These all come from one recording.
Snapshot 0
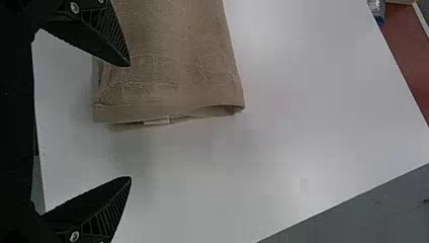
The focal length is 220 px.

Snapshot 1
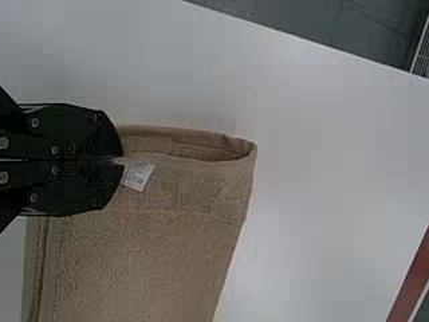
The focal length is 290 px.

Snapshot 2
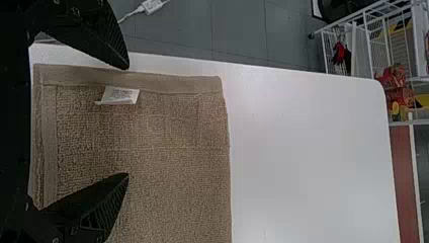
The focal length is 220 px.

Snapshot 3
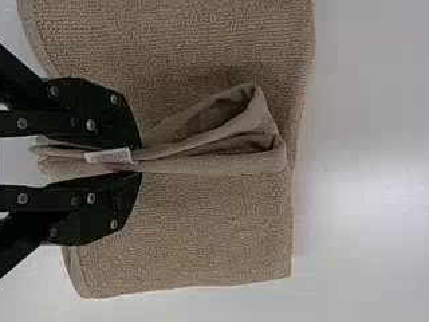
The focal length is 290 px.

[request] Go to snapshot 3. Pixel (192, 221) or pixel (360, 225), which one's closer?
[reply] Closer: pixel (192, 221)
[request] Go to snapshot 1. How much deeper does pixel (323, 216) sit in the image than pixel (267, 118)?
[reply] by 0.08 meters
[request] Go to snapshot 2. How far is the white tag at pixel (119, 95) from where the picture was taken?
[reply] 0.19 meters from the camera.
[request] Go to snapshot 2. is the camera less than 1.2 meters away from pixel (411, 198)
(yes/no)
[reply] no
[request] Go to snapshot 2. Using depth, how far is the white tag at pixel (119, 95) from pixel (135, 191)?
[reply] Estimated: 0.09 meters.
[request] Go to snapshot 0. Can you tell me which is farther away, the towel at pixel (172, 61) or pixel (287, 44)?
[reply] Pixel (287, 44) is further.
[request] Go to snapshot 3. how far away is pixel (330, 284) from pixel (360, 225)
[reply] It's about 0.08 meters.
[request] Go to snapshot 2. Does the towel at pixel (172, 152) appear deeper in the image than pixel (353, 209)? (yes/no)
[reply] no
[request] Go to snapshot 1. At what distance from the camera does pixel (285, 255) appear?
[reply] Estimated at 0.33 meters.
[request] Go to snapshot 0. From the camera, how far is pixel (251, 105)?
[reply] Maybe 0.30 meters.
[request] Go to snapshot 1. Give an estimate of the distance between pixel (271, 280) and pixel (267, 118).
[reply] Around 0.20 meters, point to point.
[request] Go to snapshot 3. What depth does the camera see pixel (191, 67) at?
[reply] 0.21 meters or so.
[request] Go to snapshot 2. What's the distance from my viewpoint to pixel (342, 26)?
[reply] It's roughly 1.66 meters from the lens.
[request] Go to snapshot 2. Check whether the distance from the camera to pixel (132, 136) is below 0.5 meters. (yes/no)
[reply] yes
